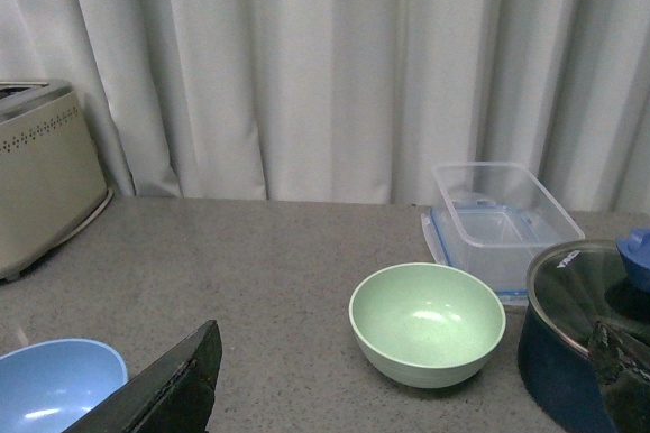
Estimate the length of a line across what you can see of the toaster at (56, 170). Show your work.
Real span ≈ 22.2 cm
Edges: (56, 80), (56, 246)
Span in pixels = 246 - 80 = 166 px
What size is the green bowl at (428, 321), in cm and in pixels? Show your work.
Real span ≈ 13.1 cm
Edges: (351, 325), (504, 325)
Span in pixels = 504 - 351 = 153 px
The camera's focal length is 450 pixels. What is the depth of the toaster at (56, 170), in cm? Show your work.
Distance = focal length × real span / span in pixels = 450 × 22.2 / 166 = 60.2 cm
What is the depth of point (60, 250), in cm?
59.3
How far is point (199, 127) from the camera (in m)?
0.633
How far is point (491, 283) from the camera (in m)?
0.491
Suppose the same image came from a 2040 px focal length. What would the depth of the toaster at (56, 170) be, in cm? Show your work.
Distance = focal length × real span / span in pixels = 2040 × 22.2 / 166 = 272.8 cm
